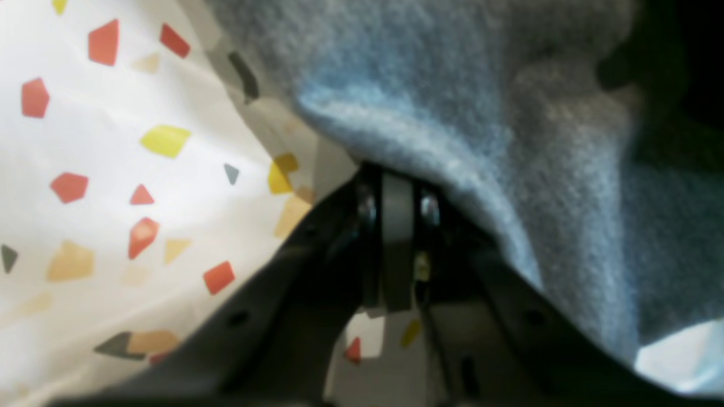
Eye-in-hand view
Input: What distance is the point at [335, 236] from the camera at?
Output: Approx. 8.9 centimetres.
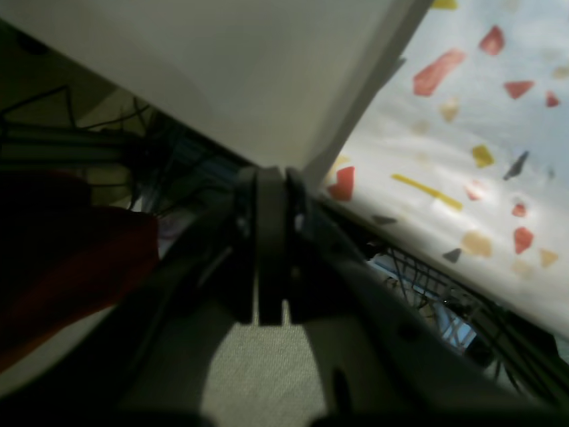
Input: What distance is the point at [513, 226] from the camera at?
Output: Approx. 14.3 centimetres.
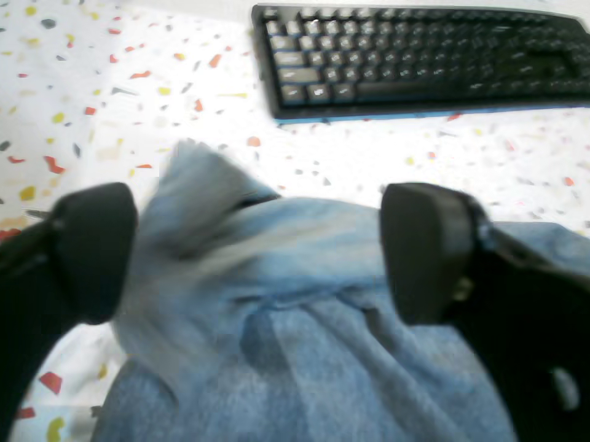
Input: What distance is the point at [270, 345] from the camera at?
Output: Approx. 21.1 centimetres.
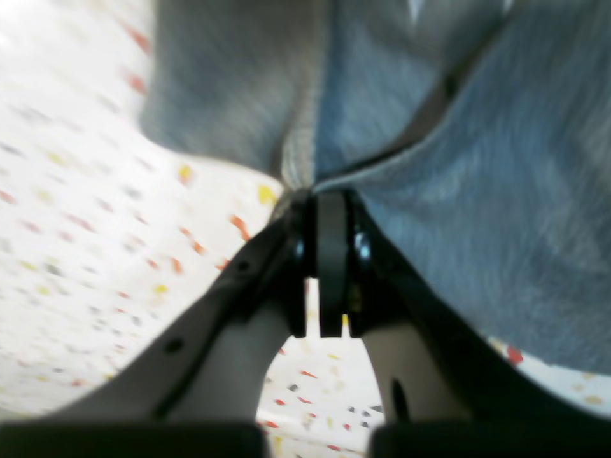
Input: What distance is the point at [204, 125] from the camera at?
Output: Approx. 16.7 centimetres.
